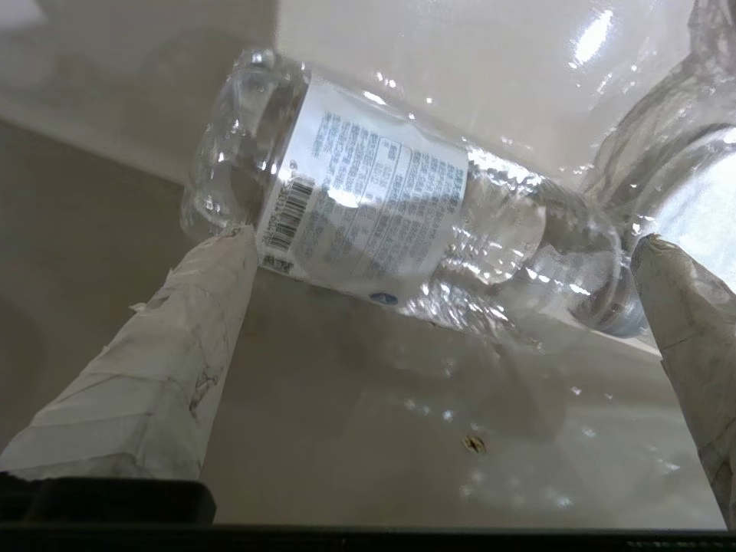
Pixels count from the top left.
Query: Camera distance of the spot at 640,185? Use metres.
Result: Its depth is about 0.201 m.
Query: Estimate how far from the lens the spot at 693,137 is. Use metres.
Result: 0.192 m.
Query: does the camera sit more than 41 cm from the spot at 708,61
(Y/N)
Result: N.
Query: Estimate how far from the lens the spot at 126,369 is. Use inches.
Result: 3.1 in.
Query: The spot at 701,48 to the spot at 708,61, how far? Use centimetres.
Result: Close to 0.6 cm.
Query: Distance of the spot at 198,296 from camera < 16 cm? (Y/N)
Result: Y.
